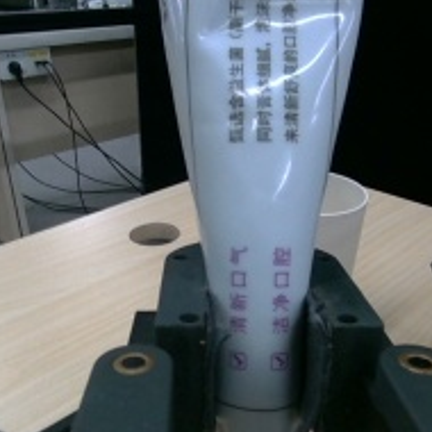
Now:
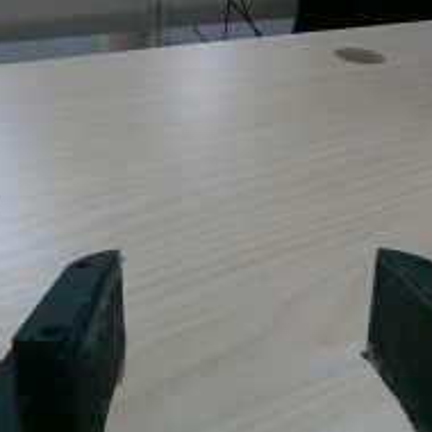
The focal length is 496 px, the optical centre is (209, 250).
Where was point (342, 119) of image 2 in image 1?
[120, 340]
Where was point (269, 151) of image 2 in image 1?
[28, 417]
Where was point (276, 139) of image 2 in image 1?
[40, 394]
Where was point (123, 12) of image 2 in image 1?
out of view
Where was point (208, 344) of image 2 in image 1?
out of view
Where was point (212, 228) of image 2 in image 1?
out of view
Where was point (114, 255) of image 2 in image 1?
on the gripper
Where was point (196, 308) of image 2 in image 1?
out of view
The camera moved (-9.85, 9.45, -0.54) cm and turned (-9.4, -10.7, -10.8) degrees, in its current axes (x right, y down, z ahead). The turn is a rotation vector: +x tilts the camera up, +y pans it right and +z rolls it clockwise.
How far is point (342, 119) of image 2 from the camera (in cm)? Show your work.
Same point in image 1: (120, 340)
Lens distortion: small
Without the rotation = (120, 340) rotated by (9.4, 10.7, 10.8) degrees = (207, 248)
Disparity in x = 207 - 342 = -135 px
Pixels from centre = 207 - 209 = -2 px
Depth = (focal length · move right - pixels from centre · move ahead) / disparity = (496 · (-9.85) - (-2) · (-0.54)) / (-135) = (-4885.6 - 1.08) / (-135) = -4886.68 / (-135) = 36.2 cm
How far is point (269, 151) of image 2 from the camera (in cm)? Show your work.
Same point in image 1: (28, 417)
Lens distortion: small
Without the rotation = (28, 417) rotated by (9.4, 10.7, 10.8) degrees = (113, 300)
Disparity in x = 113 - 269 = -156 px
Pixels from centre = 113 - 209 = -96 px
Depth = (focal length · move right - pixels from centre · move ahead) / disparity = (496 · (-9.85) - (-96) · (-0.54)) / (-156) = (-4885.6 - 51.84) / (-156) = -4937.44 / (-156) = 31.7 cm
